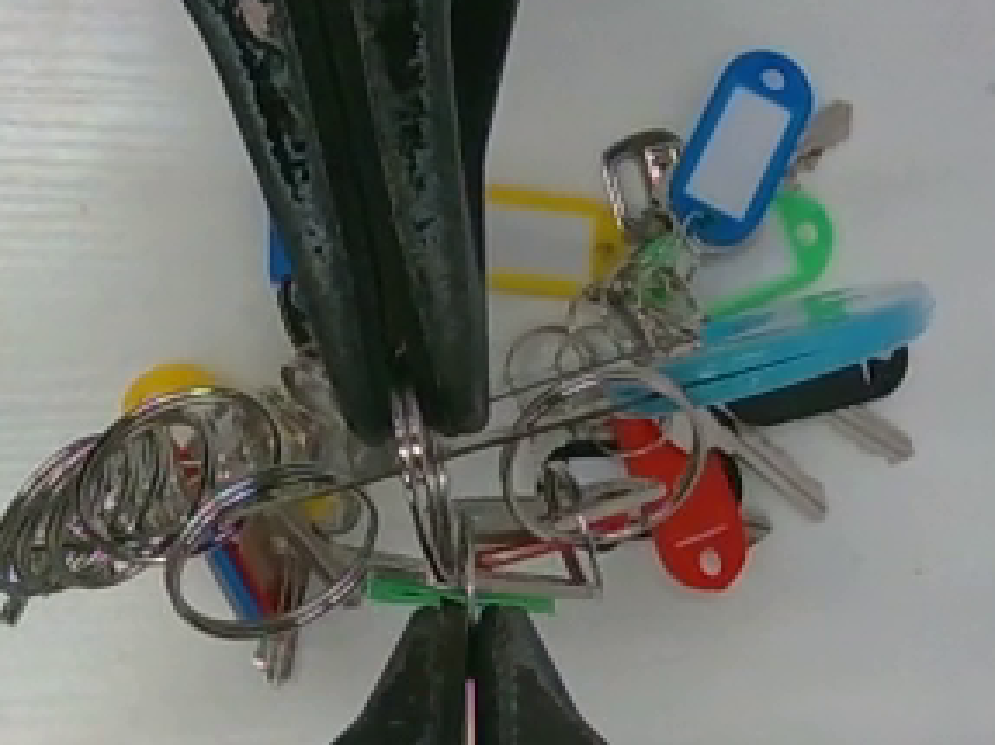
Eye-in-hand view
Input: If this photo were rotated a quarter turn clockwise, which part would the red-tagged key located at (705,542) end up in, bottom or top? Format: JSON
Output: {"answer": "bottom"}
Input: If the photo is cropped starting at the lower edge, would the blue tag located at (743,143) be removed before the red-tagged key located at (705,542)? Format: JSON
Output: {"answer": "no"}
